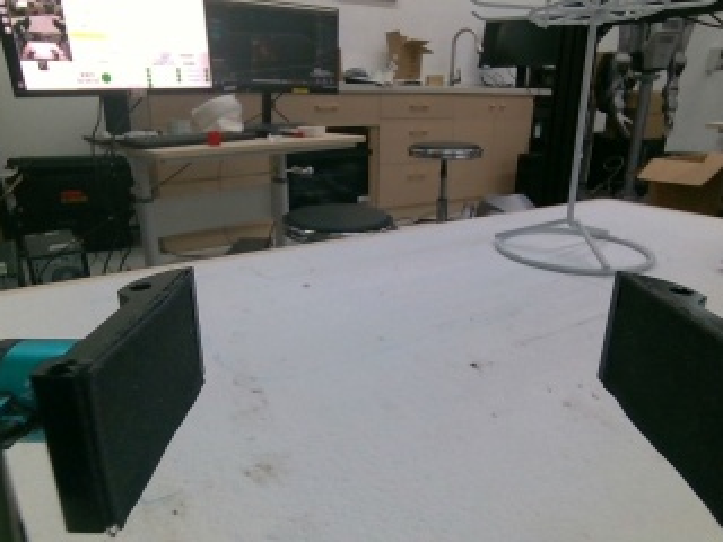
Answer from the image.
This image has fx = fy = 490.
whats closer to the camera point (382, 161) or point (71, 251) point (71, 251)
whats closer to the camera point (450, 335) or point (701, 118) point (450, 335)
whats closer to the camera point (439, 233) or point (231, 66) point (439, 233)
